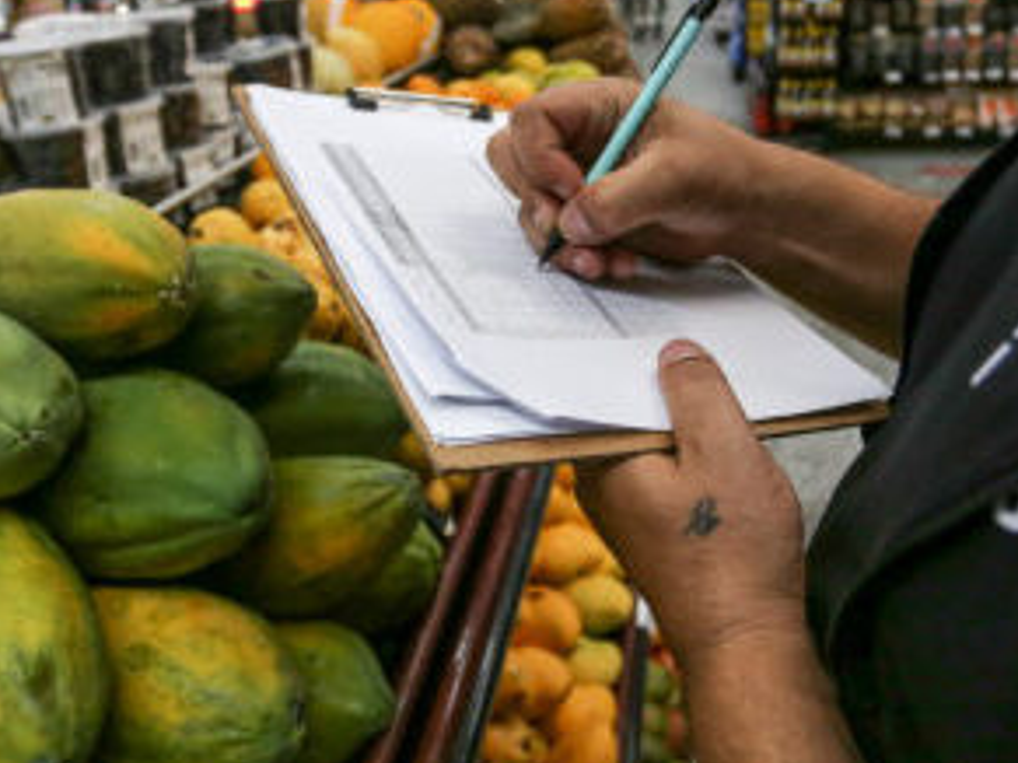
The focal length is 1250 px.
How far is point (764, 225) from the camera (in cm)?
60.9
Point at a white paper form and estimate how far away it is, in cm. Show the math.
Position in the image: (512, 302)
Edges: (253, 106), (869, 400)
Apparent size = √((869 - 253)² + (400 - 106)²) = 683 px
Physical size ≈ 29.2 cm
Depth = focal length × physical size / apparent size = 1250 × 29.2 / 683 = 53.4 cm
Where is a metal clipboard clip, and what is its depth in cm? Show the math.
Position in the image: (414, 103)
Edges: (348, 96), (491, 110)
Apparent size = √((491 - 348)² + (110 - 96)²) = 144 px
Physical size ≈ 8.6 cm
Depth = focal length × physical size / apparent size = 1250 × 8.6 / 144 = 74.7 cm
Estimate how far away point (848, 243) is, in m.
0.614
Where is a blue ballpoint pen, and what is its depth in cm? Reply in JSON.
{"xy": [645, 103], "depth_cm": 56.9}
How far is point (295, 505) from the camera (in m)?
0.524
